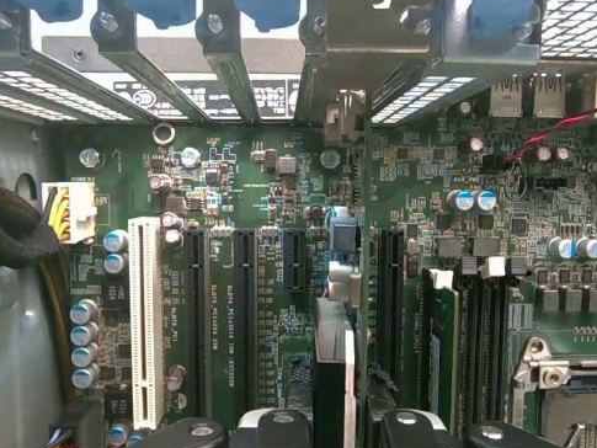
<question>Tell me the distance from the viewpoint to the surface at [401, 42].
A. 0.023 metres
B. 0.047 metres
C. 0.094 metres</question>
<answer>C</answer>
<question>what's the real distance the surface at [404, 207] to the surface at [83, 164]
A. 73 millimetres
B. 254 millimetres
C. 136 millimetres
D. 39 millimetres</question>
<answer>C</answer>
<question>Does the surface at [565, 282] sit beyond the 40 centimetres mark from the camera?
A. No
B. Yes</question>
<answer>A</answer>
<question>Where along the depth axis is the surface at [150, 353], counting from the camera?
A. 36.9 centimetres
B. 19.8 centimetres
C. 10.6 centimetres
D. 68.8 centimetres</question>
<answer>B</answer>
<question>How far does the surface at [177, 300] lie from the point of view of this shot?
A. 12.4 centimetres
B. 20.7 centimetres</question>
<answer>B</answer>
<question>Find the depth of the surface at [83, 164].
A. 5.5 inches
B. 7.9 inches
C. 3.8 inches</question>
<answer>B</answer>
